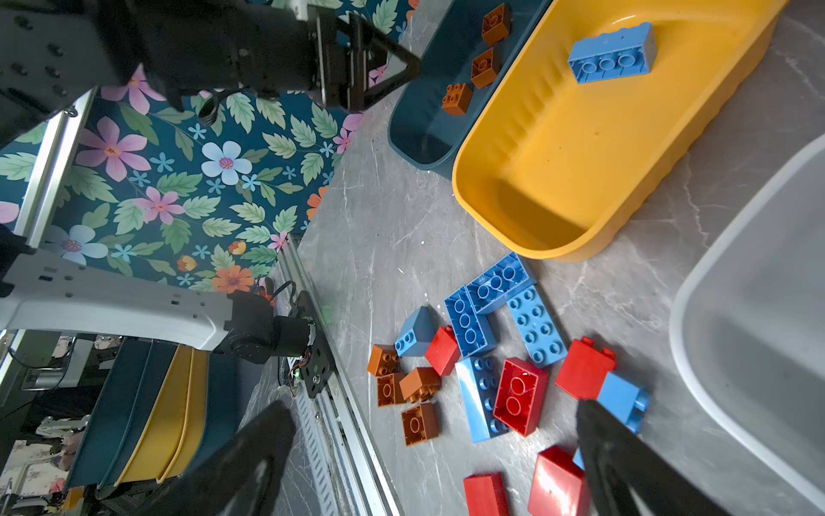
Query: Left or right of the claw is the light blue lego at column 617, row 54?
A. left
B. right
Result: B.
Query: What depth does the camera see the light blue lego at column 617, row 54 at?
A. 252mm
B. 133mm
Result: A.
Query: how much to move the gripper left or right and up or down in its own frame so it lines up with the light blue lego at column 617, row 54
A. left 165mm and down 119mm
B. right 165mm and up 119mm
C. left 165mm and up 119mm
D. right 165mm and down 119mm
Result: B.
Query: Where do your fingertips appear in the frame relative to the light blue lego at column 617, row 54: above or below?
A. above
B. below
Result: B.
